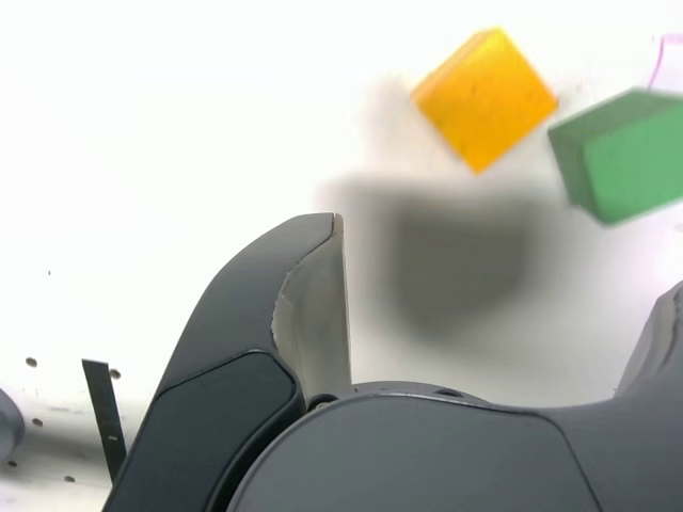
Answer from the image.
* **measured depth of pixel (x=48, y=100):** 8.6 inches
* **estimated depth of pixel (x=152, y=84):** 8.2 inches
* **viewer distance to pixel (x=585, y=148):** 6.6 inches
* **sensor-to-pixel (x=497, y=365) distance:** 10.5 inches
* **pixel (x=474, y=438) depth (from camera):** 2.1 inches
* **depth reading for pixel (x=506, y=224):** 8.8 inches
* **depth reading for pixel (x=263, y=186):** 9.0 inches
